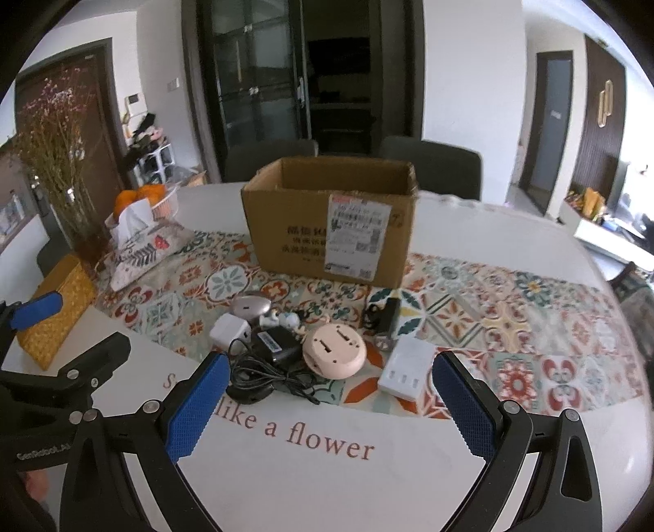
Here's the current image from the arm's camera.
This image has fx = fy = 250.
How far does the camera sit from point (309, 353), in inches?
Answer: 10 inches
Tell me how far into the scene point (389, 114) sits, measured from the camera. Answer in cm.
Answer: 132 centimeters
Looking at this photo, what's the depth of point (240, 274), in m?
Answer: 0.42 meters
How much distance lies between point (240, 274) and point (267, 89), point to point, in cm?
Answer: 153 centimeters
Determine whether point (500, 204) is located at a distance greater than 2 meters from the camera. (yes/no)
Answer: no
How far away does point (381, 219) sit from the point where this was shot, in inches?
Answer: 11 inches
